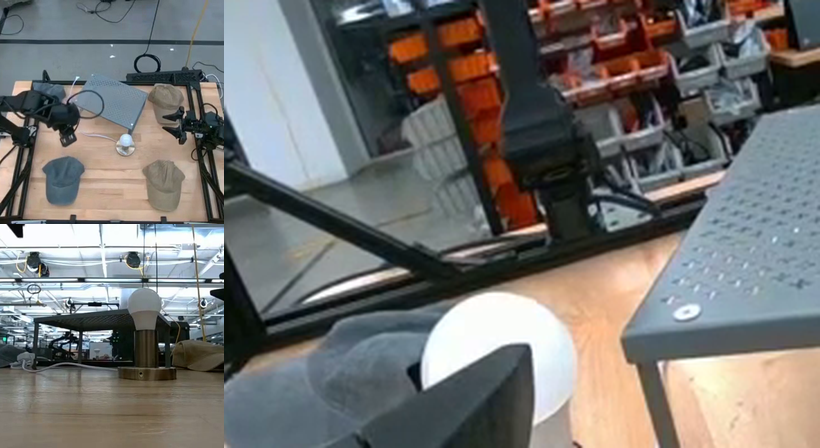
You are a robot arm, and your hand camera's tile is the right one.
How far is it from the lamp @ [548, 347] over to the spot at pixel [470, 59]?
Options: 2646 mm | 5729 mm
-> 2646 mm
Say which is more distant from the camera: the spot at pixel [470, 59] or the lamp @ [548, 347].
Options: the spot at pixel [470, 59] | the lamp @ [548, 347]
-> the spot at pixel [470, 59]
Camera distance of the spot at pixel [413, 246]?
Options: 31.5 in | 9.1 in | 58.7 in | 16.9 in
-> 31.5 in
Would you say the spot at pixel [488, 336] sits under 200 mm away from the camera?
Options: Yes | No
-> No
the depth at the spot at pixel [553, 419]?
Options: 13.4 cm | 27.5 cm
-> 27.5 cm
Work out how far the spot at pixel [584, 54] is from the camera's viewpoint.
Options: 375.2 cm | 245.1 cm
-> 245.1 cm
